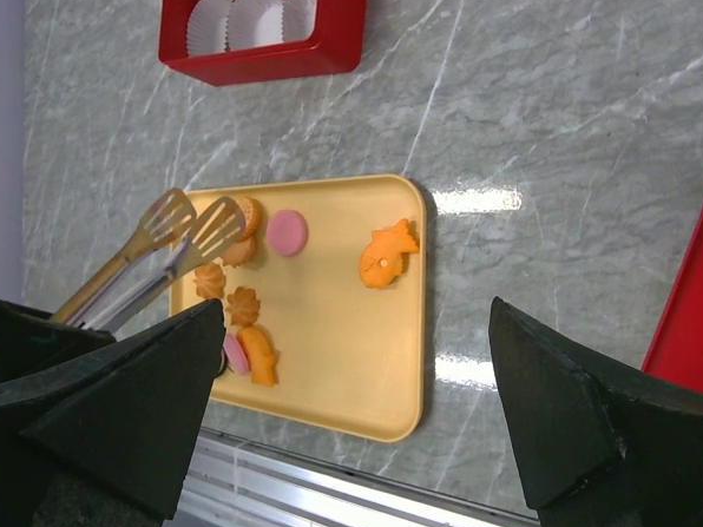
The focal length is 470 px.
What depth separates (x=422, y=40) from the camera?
376 mm

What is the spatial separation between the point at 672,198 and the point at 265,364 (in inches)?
14.12

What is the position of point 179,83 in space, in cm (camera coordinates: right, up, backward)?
(-19.9, 20.9, -53.9)

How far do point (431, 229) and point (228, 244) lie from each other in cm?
17.9

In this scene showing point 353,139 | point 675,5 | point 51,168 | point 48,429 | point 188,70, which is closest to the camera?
point 48,429

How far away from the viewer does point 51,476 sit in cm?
7.3

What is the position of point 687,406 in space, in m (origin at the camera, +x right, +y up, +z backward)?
(0.048, -0.021, -0.065)

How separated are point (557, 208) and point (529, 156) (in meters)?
0.04

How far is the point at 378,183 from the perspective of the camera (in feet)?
1.29

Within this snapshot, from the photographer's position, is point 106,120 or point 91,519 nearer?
point 91,519

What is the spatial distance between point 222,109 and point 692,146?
42.8 cm

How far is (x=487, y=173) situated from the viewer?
0.35 metres

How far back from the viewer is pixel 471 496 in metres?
0.36

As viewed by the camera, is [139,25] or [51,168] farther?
[51,168]

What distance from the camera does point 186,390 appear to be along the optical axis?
0.12 meters

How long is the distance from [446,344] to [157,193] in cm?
39.2

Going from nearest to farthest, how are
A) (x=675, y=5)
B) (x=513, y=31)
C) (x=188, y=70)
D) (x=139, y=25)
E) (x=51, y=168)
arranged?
(x=675, y=5), (x=513, y=31), (x=188, y=70), (x=139, y=25), (x=51, y=168)

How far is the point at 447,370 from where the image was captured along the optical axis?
1.203 feet

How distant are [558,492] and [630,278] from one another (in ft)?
0.83

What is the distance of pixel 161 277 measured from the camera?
363 mm

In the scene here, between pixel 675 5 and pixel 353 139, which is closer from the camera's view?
pixel 675 5

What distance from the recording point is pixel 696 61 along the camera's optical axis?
27.7 cm

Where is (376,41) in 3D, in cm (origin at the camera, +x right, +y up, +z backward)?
(2.2, 19.4, -39.9)
